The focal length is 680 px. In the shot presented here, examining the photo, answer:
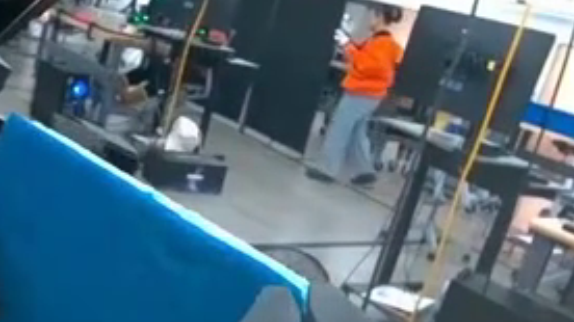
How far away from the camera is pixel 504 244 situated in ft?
9.656

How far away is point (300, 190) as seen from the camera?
5.130 metres

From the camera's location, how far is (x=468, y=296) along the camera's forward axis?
2.399 metres

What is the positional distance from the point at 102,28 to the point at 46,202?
16.968 feet

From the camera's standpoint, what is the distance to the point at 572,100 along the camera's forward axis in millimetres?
5107

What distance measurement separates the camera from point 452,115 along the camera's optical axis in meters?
2.822

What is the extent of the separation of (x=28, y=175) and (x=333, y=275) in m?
3.602

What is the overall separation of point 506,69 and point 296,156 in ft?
12.002

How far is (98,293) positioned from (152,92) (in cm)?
503.8

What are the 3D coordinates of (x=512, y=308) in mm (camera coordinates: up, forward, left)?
(-508, 2346, -767)

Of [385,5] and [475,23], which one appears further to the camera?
[385,5]

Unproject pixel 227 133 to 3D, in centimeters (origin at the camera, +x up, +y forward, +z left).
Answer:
(23.9, 614.5, 55.0)

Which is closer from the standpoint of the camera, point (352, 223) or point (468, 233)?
point (468, 233)

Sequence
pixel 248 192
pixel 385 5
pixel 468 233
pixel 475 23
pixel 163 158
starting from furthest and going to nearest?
pixel 385 5 > pixel 248 192 > pixel 163 158 > pixel 468 233 > pixel 475 23

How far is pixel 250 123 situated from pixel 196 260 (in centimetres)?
582.5

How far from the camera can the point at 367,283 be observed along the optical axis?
3440mm

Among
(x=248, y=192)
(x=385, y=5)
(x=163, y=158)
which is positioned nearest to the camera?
(x=163, y=158)

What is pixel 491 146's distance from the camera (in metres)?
2.772

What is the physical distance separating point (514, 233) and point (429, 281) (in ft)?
2.366

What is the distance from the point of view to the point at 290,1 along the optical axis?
5.718m

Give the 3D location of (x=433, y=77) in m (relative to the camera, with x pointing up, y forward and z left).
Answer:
(0.345, 2.921, -0.610)

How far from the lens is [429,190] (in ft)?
11.727

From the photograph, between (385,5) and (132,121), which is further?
(385,5)
